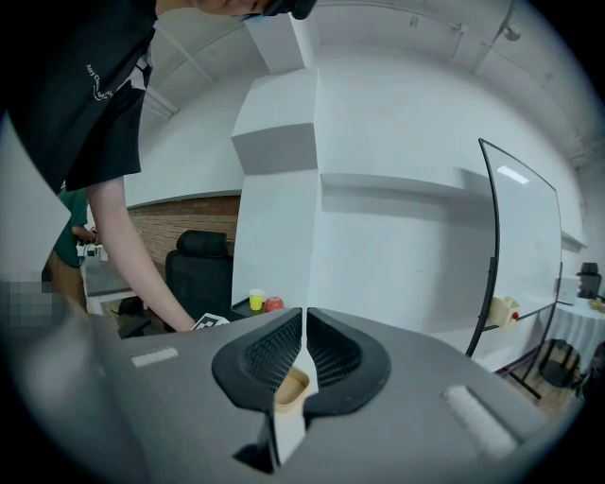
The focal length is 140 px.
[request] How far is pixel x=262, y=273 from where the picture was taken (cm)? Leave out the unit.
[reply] 63
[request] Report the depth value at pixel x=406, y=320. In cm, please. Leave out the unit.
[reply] 62
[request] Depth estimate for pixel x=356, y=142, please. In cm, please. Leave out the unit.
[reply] 58
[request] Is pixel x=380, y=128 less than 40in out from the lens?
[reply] Yep.
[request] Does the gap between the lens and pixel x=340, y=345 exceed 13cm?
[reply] Nope.
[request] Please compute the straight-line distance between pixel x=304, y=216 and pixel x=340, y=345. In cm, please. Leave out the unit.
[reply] 56
